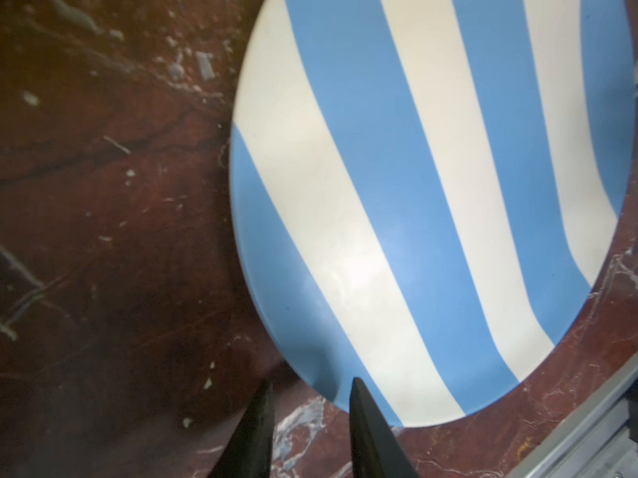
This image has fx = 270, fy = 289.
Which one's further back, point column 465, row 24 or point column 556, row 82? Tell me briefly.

Probably point column 556, row 82.

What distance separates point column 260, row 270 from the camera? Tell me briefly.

It's 8.5 cm away.

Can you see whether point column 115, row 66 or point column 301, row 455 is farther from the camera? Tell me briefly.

Farther: point column 301, row 455

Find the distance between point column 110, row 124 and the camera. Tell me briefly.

Looks like 7.3 cm.

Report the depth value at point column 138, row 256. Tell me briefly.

Maybe 8.1 cm.

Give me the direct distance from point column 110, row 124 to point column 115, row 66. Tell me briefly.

Best guess: 1.5 cm.

